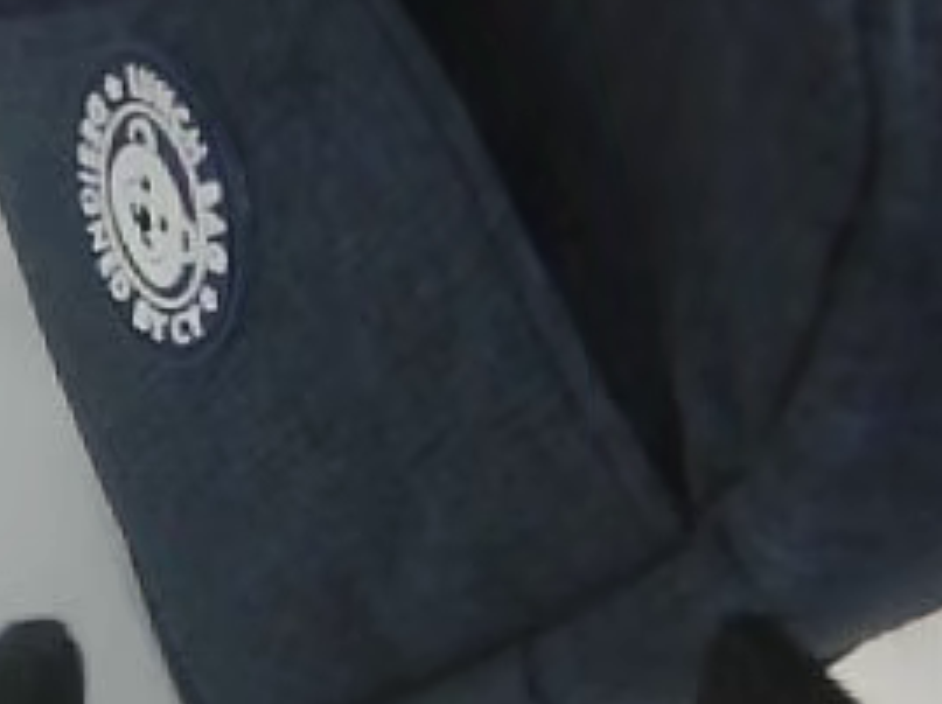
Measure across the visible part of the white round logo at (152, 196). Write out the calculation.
True size ≈ 3.4 cm
Edge pixels: (121, 69), (189, 344)
Size in the image = √((189 − 121)² + (344 − 69)²) = 283 px
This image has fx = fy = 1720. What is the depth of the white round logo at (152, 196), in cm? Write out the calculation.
Distance = focal length × true size ÷ size in the image = 1720 × 3.4 ÷ 283 = 20.7 cm
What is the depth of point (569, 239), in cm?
14.8
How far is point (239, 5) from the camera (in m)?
0.178
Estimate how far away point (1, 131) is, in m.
0.242
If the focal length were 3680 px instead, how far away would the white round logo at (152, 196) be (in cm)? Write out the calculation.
Distance = focal length × true size ÷ size in the image = 3680 × 3.4 ÷ 283 = 44.2 cm
